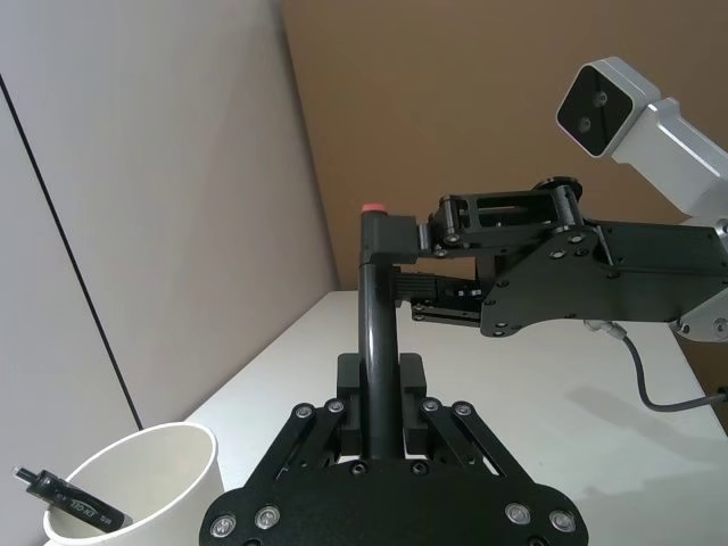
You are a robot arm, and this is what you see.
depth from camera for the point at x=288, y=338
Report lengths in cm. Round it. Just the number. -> 67
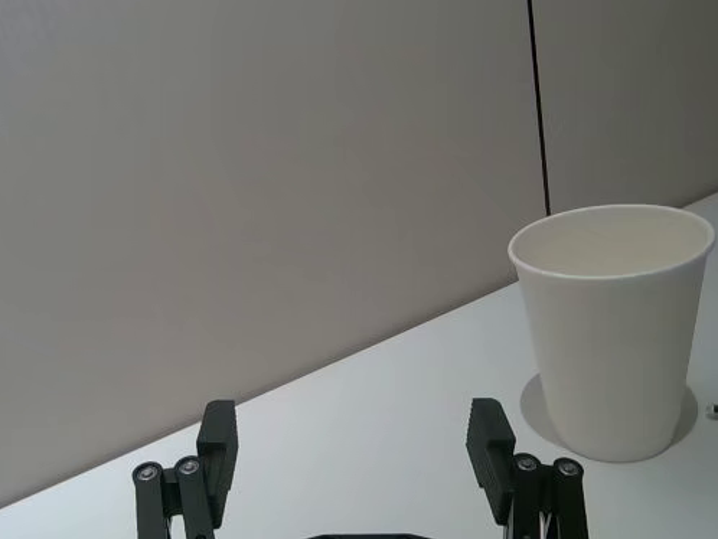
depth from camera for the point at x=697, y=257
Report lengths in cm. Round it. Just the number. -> 24
